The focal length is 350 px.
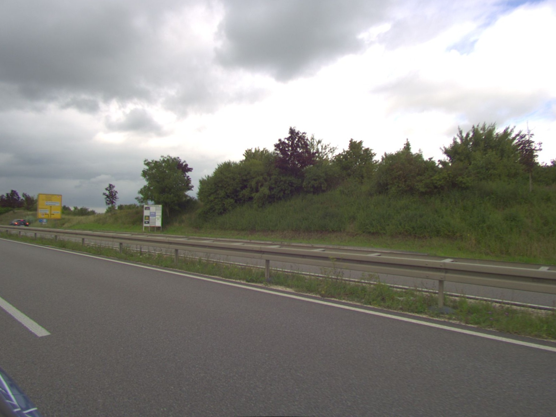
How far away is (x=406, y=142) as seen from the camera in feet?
122

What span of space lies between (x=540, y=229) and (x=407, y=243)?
23.3ft

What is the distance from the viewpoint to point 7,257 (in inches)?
493

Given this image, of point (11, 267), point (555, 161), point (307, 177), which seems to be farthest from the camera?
point (307, 177)

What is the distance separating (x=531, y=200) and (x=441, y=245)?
6225mm

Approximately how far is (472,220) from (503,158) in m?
12.1

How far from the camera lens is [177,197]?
4485 cm

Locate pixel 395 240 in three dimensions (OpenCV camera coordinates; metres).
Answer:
(8.10, 2.15, 23.83)

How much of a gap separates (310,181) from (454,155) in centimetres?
1405

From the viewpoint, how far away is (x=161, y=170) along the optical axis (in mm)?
43868

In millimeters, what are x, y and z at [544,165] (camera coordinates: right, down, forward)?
(20678, -3256, 26917)

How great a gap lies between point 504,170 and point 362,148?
16.0 m

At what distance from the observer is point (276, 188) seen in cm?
3624

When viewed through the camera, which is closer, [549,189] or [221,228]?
[549,189]

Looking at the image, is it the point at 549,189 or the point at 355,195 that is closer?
the point at 549,189

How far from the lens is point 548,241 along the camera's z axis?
60.1ft

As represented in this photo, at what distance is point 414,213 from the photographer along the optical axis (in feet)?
79.8

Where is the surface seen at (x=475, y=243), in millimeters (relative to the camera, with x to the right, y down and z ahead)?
(11500, 2000, 20238)

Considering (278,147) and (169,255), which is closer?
(169,255)

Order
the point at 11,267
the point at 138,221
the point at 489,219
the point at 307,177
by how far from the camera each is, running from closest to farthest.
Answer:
the point at 11,267, the point at 489,219, the point at 307,177, the point at 138,221

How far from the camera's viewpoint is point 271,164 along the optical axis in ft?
127

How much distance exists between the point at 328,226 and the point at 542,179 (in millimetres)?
16221

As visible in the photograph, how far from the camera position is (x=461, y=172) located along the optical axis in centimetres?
2530
